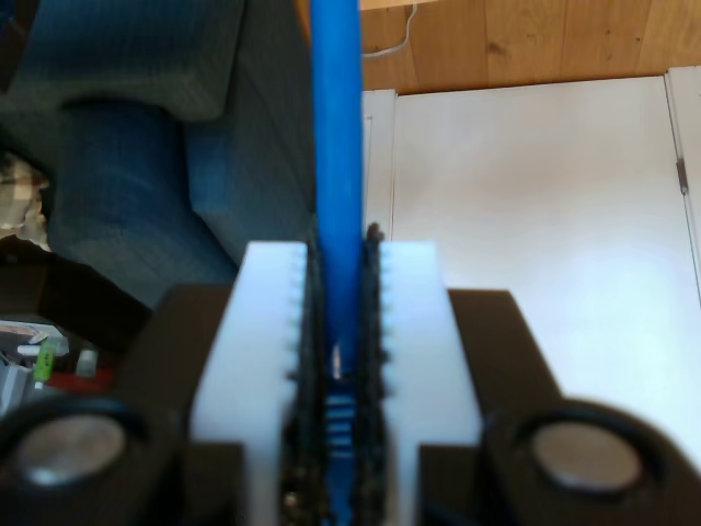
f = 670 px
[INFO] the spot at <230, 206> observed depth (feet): 4
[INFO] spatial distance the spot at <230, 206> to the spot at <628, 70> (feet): 4
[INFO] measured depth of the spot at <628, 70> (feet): 6
